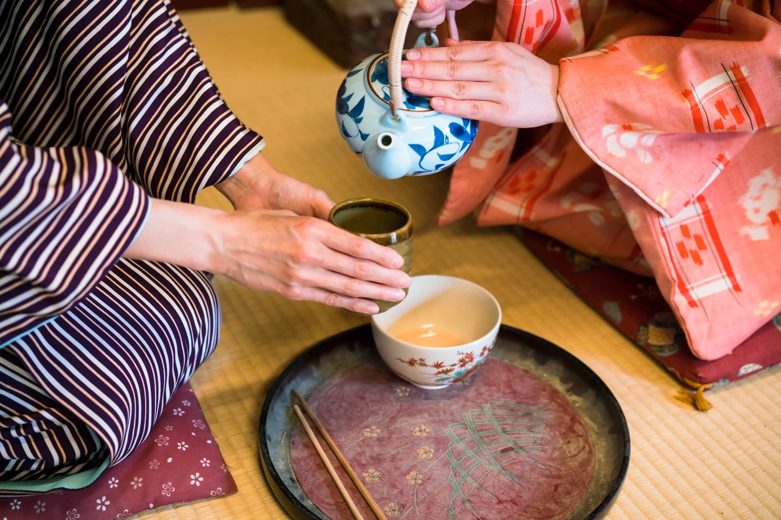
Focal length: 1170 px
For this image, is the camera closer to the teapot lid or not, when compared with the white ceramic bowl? Yes.
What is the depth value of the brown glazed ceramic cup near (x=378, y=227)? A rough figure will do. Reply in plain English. It's about 1.02 m away.
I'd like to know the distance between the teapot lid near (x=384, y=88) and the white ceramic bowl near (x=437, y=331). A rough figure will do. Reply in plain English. Best guess: 0.29 m.
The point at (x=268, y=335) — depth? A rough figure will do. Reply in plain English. 1.25 m, roughly.
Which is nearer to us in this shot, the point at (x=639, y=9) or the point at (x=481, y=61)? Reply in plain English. The point at (x=481, y=61) is closer.
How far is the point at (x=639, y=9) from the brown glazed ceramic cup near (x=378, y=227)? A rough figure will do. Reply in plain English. It's about 0.46 m.
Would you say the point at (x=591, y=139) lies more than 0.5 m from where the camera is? Yes.
